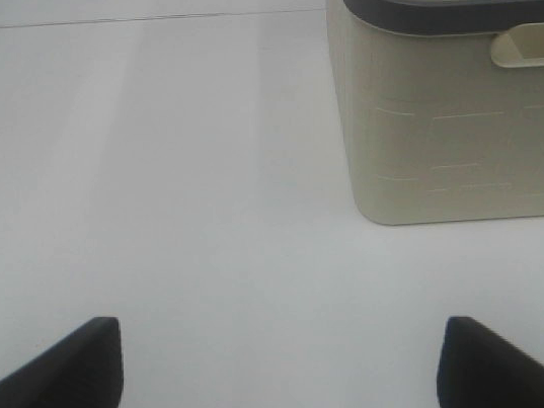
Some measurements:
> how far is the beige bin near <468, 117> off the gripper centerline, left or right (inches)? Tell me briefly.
About 4.9 inches to the right, I think.
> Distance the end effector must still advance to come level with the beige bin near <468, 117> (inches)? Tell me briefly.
Approx. 8.9 inches.
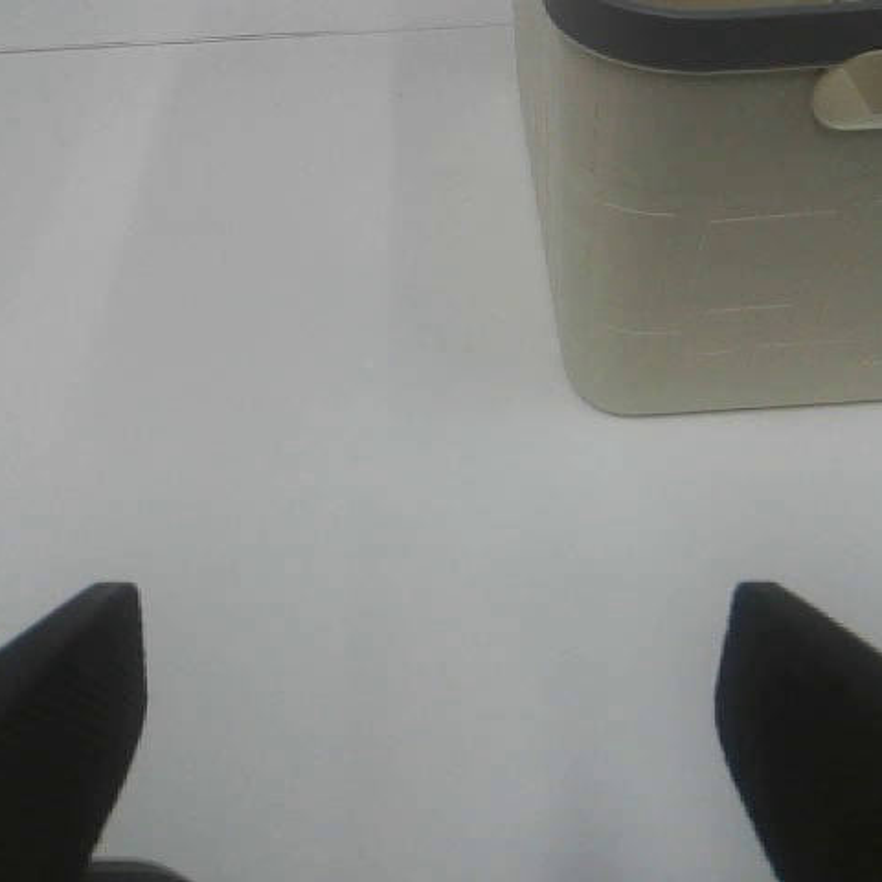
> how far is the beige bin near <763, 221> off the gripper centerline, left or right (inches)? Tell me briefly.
About 4.8 inches to the right, I think.
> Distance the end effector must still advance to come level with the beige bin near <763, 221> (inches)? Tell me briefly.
Approx. 8.9 inches.
